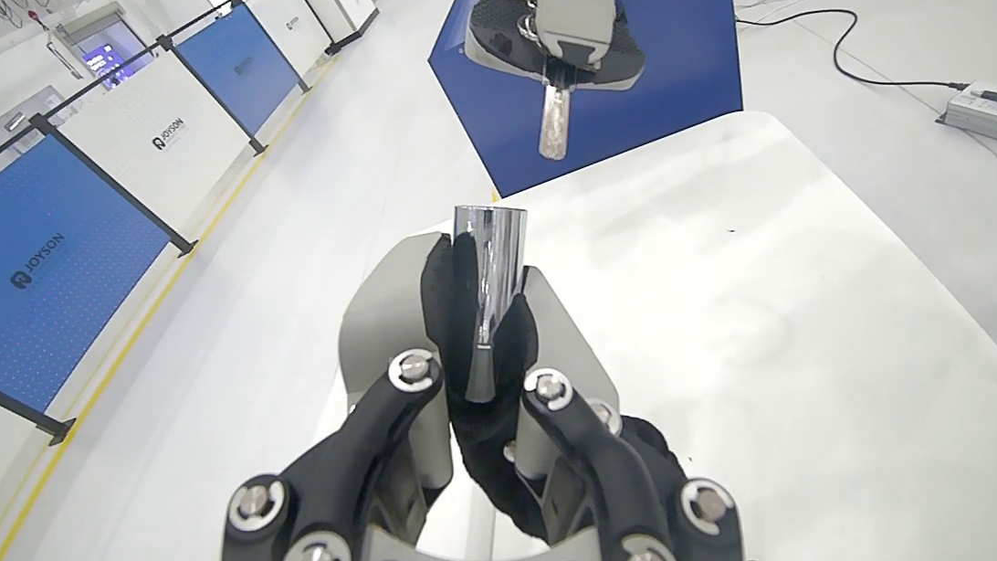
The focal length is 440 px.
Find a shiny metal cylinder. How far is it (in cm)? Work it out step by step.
Location: (496, 230)
Opposite edges: (482, 402), (490, 207)
Apparent size = √((490 − 482)² + (402 − 207)²) = 195 px
Actual size ≈ 5.0 cm
Distance = focal length × actual size / apparent size = 440 × 5.0 / 195 = 11.3 cm
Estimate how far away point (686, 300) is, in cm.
42.9
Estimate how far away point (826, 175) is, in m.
0.451
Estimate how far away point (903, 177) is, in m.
1.093
